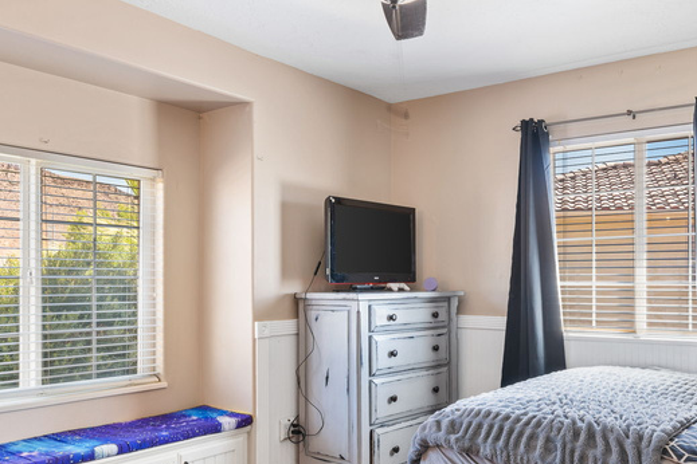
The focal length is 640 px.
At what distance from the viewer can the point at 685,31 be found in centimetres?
318

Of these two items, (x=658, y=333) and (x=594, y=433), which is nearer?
(x=594, y=433)

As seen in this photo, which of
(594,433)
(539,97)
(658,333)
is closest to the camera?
(594,433)

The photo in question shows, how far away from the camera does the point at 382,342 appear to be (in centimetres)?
363

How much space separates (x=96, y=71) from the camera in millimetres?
3475

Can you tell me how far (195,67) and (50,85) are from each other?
2.26ft

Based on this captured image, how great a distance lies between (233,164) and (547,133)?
6.22 ft

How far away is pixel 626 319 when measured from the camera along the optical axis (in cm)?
355

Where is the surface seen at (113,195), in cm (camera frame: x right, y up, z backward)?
(-123, 18, -380)

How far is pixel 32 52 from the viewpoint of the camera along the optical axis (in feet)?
10.6

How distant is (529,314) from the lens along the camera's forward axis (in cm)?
377

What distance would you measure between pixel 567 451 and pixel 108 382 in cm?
261

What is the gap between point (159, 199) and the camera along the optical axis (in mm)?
3953

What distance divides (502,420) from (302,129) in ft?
7.96

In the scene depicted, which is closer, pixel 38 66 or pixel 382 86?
pixel 38 66

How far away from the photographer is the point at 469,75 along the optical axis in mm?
4107

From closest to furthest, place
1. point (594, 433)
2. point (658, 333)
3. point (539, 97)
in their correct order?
point (594, 433)
point (658, 333)
point (539, 97)

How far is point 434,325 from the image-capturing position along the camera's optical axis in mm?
3995

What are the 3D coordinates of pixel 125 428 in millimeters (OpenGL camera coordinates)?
(-1119, -1029, -3494)

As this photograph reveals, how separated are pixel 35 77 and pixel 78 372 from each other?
1486 millimetres

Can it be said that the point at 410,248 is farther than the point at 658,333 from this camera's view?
Yes

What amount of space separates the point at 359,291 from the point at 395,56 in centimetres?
148

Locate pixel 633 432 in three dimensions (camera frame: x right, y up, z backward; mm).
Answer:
(936, -660, -1937)
